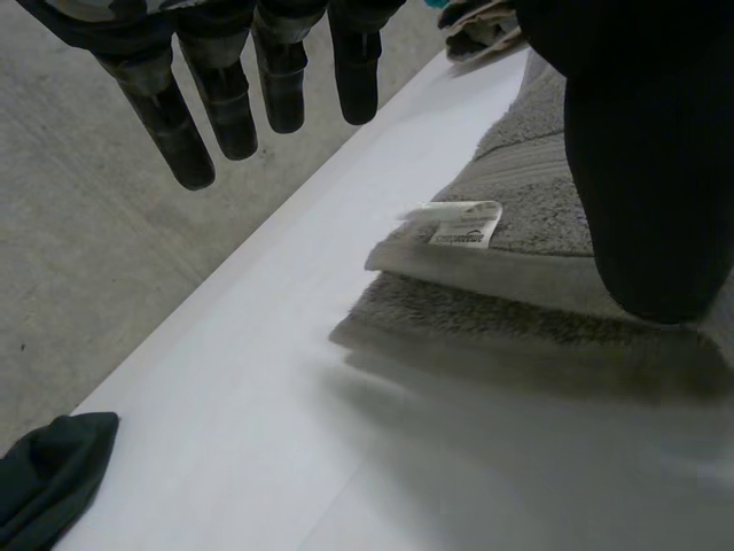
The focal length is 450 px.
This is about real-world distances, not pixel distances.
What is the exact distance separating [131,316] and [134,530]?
0.431 metres

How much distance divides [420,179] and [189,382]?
0.258 m

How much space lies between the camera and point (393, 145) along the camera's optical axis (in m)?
0.531

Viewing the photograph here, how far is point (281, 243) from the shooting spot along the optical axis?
522 millimetres

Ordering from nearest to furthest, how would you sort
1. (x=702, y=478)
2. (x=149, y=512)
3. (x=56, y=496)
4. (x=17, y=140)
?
1. (x=702, y=478)
2. (x=149, y=512)
3. (x=56, y=496)
4. (x=17, y=140)

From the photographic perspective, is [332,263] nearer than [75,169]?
Yes

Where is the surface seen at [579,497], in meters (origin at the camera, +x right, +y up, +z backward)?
(0.058, -0.060, -0.123)

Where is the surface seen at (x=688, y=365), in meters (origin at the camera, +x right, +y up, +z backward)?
(0.093, -0.025, -0.129)

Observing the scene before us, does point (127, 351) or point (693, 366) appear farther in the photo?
point (127, 351)

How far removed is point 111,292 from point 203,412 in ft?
1.277

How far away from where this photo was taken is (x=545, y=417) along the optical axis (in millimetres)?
147

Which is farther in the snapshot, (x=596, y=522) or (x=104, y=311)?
(x=104, y=311)

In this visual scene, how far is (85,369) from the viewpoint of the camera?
60.1cm

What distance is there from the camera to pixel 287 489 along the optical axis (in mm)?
201

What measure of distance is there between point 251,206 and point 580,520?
65.7 cm

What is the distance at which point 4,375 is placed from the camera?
0.556m

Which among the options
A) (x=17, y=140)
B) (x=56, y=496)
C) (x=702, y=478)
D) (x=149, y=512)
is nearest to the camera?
(x=702, y=478)

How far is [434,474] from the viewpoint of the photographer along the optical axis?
160 mm

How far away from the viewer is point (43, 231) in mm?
567

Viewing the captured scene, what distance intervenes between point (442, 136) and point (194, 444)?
34.3cm

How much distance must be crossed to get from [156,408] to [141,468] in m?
0.078

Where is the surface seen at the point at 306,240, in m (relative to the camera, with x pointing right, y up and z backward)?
(-0.063, 0.040, -0.466)

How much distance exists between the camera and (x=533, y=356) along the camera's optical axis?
6.55 inches
